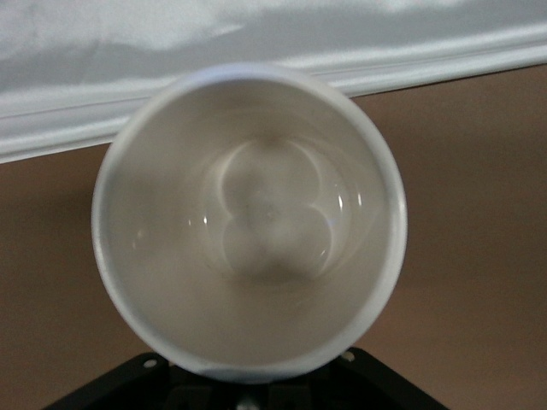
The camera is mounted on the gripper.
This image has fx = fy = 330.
grip width for the white mug	0.101 metres
the white mug camera depth	0.189 metres
